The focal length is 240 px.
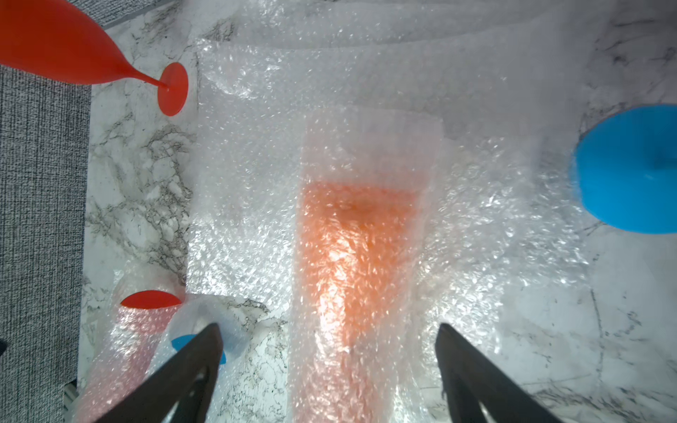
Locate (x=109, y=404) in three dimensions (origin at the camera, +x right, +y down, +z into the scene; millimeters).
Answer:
(-281, 236, 301)

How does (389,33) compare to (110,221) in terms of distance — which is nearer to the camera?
(389,33)

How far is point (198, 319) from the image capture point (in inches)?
12.37

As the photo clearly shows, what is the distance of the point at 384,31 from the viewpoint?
22.6 cm

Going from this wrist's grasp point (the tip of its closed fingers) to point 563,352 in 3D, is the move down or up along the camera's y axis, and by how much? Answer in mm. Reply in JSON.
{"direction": "down", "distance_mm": 46}

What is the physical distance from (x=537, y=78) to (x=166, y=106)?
461 millimetres

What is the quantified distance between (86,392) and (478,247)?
490mm

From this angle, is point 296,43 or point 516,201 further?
point 296,43

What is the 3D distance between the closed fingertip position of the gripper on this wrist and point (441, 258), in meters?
0.14

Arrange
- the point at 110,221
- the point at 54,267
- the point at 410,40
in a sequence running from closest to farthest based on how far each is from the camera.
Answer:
the point at 410,40, the point at 110,221, the point at 54,267

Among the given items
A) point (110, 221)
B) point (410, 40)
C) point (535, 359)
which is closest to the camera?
point (535, 359)

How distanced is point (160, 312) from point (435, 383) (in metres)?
0.32

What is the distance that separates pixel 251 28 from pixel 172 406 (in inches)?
14.00

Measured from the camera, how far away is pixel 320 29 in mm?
256

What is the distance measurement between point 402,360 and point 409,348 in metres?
0.01

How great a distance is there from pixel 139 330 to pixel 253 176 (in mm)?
223

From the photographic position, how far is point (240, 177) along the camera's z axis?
0.30m

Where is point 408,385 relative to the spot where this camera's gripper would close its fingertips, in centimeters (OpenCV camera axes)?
(7.0, 10.0, 11.7)

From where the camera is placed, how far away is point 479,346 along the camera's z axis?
0.19 metres

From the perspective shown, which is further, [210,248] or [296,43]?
[210,248]

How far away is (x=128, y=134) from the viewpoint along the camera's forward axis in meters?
0.42

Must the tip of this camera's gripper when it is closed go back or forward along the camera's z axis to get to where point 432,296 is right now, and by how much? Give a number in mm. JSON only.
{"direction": "forward", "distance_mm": 109}

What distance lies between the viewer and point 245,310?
29.7 centimetres

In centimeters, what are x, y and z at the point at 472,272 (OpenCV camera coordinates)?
(11.5, 5.0, 19.1)

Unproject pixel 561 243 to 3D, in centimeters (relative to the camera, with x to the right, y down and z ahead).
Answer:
(16.5, 2.5, 16.8)

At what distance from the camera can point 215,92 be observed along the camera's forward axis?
1.071 feet

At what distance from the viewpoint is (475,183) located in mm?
191
